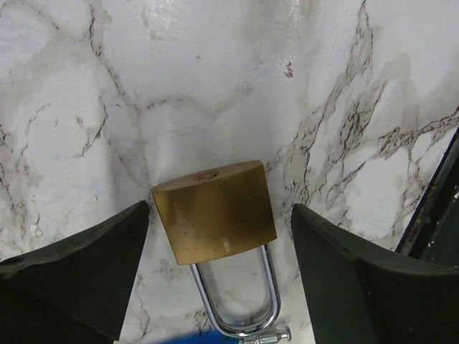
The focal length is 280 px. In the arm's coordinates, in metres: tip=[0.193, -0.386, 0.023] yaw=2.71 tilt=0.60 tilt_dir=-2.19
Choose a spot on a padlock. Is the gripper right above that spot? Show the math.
Padlock: pixel (216, 213)
Where the gripper would land: (219, 210)
Offset right in the image ≈ -0.003 m
Offset up in the image ≈ 0.003 m
Image right, in the arm's axes = (cos(yaw), sin(yaw)) = (cos(2.71), sin(2.71)) = (-0.908, 0.418)
Image up, in the arm's axes = (-sin(yaw), cos(yaw)) = (-0.418, -0.908)
Move = offset right × image right + offset up × image up = -0.003 × (-0.908, 0.418) + 0.003 × (-0.418, -0.908) = (0.001, -0.004) m
Target = tip + move = (0.193, -0.386) + (0.001, -0.004) = (0.194, -0.390) m
Length of the move = √(0.001² + (-0.004)²) = 0.004 m
Lined up (within 0.02 m)? 0.004 < 0.02, so yes
